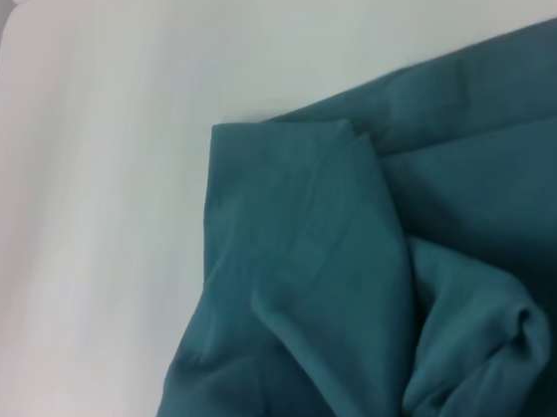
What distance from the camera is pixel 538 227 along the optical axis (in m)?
0.215

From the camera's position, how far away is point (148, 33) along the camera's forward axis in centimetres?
44.1

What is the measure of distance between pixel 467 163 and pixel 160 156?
22.7 cm

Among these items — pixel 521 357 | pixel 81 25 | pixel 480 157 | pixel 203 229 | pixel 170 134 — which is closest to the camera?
pixel 521 357

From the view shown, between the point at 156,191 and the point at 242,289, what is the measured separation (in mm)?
125

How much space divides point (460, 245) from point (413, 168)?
0.040m

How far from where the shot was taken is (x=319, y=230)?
0.284 meters

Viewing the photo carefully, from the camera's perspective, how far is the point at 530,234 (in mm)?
217

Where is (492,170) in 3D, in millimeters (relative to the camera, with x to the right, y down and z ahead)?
(82, -14, 230)

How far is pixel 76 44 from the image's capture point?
526 millimetres

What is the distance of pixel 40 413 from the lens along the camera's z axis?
0.466m

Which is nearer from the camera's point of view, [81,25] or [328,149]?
[328,149]

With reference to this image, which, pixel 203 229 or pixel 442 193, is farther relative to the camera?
pixel 203 229

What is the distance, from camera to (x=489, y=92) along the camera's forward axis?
0.238 metres

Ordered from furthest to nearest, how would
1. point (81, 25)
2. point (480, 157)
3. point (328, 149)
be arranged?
point (81, 25), point (328, 149), point (480, 157)

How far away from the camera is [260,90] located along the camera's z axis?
342 millimetres

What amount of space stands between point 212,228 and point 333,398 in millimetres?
126

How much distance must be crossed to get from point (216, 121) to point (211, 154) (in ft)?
0.080

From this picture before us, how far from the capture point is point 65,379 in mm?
447

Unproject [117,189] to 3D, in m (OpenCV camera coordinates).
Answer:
(-0.117, -0.014, 0.440)

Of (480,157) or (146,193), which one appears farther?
(146,193)

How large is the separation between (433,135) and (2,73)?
53.7cm

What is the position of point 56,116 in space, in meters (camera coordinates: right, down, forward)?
(-0.193, -0.080, 0.531)
